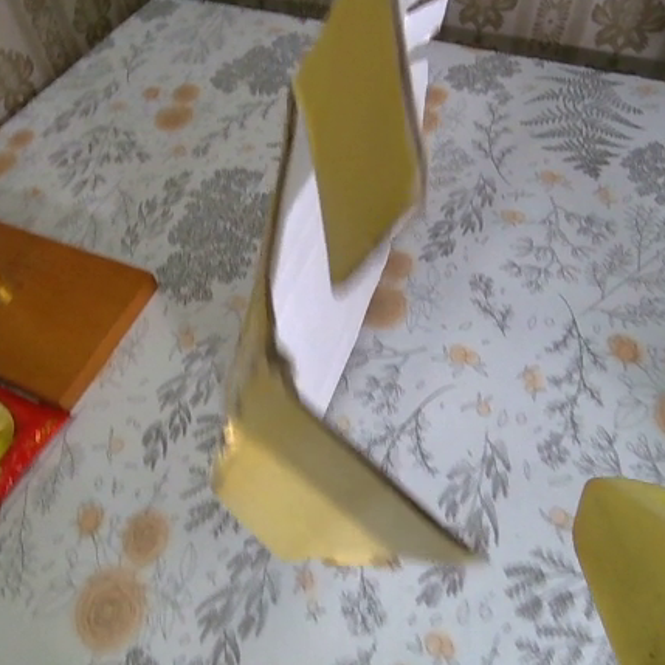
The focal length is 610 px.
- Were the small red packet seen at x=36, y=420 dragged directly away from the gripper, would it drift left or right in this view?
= left
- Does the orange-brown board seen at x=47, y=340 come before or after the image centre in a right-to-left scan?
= after
